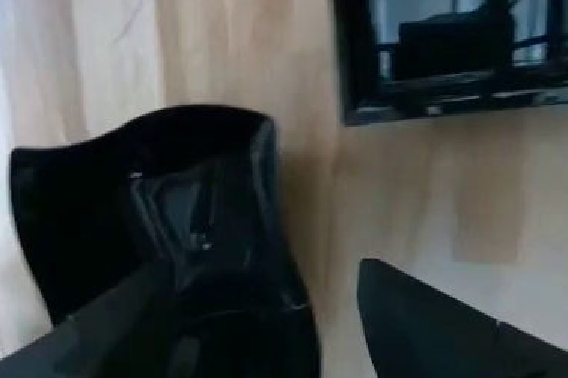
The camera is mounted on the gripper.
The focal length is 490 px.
Considering the square mini plate at (484,15) and the wavy-edged black mini plate at (195,182), the one nearest the gripper tips turns out to be the wavy-edged black mini plate.
